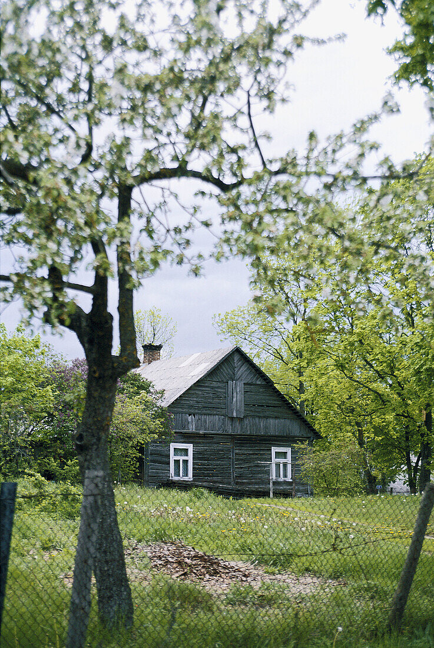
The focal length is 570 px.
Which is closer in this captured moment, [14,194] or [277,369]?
[14,194]

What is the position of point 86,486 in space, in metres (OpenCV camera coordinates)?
(-1.19, 1.49, 5.21)

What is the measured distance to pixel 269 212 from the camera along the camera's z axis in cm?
538

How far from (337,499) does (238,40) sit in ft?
39.7

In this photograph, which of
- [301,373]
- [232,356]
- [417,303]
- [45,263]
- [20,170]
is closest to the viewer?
[45,263]

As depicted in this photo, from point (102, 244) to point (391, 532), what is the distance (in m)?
4.61

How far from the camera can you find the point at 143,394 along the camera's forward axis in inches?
931

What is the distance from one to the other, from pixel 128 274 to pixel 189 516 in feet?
24.1

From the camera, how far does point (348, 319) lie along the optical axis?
29.3 meters

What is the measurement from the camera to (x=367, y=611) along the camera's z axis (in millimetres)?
5828

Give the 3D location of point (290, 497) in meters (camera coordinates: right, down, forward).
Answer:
(3.49, 8.30, 27.16)

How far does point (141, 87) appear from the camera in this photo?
5730mm

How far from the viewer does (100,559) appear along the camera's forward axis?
208 inches

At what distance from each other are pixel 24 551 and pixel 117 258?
5.37m

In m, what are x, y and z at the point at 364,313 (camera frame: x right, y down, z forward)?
(1.69, -0.13, 6.52)

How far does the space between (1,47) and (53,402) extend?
19667 millimetres

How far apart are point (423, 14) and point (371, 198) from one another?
1.85 metres

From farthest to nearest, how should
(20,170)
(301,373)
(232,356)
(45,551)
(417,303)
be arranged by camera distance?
(301,373) > (232,356) > (417,303) > (45,551) > (20,170)

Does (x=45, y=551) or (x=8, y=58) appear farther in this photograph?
(x=45, y=551)

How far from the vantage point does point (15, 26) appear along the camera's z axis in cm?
486

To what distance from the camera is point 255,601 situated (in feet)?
21.2

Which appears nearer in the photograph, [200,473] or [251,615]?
[251,615]

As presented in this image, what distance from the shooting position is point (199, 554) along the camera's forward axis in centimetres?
859
